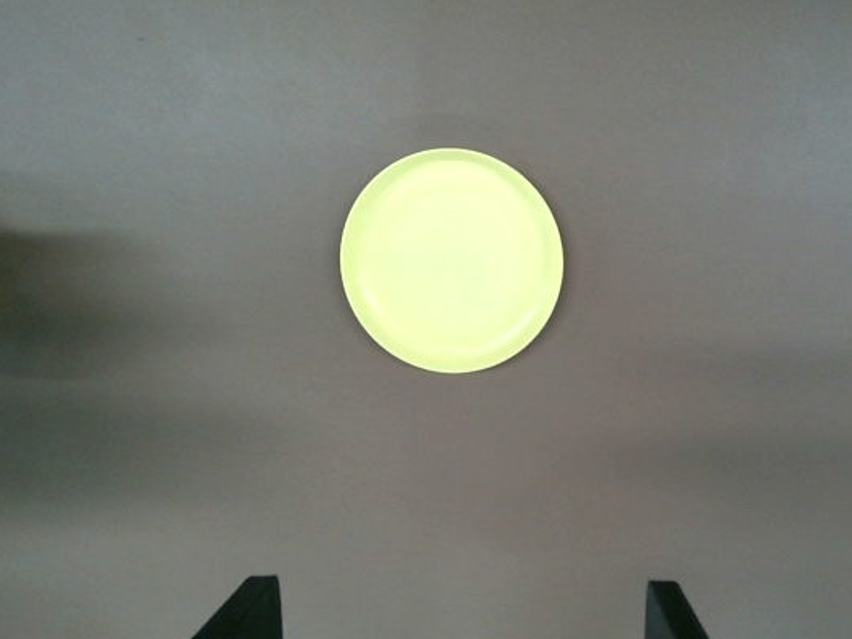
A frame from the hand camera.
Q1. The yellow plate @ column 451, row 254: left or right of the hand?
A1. Left

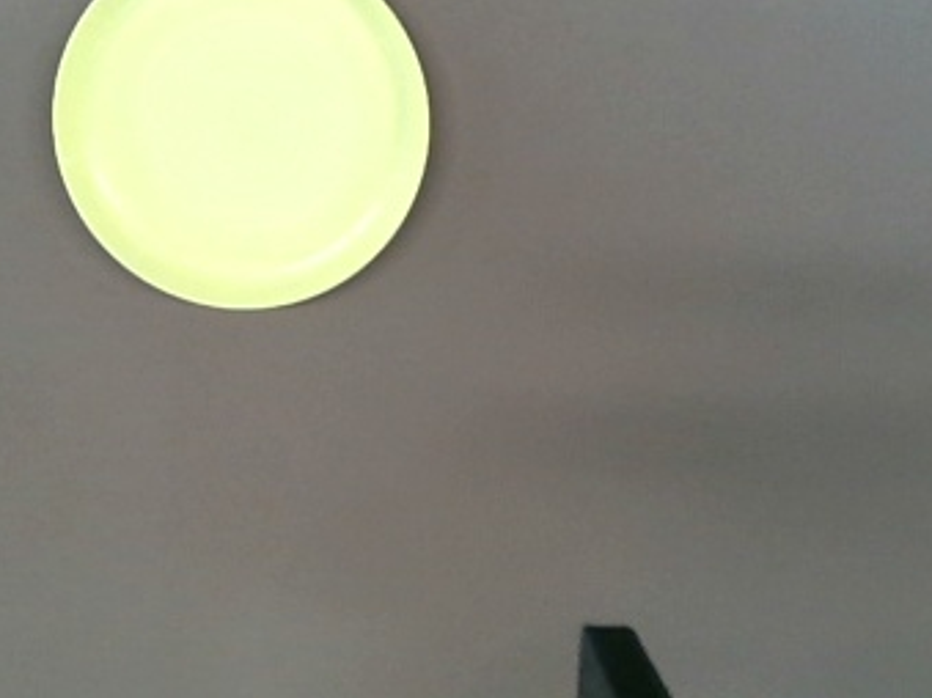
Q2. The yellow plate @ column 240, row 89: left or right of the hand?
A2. Left

